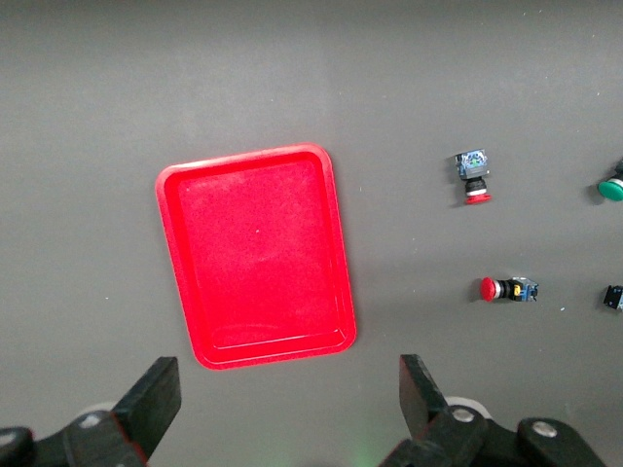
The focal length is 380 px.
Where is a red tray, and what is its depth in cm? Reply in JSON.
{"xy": [251, 218], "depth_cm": 59.6}
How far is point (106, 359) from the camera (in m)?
0.638
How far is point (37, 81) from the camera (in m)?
0.558
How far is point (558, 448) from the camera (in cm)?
9.0
